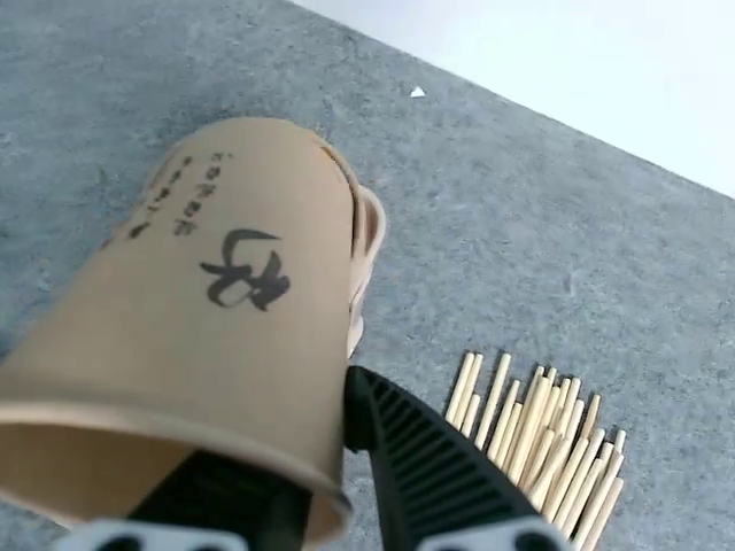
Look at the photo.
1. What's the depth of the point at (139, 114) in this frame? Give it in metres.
0.371
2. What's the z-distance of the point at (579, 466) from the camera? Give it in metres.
0.328
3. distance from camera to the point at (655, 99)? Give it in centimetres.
36.4
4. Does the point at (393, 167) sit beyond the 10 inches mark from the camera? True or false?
True
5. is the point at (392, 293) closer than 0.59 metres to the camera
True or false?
True
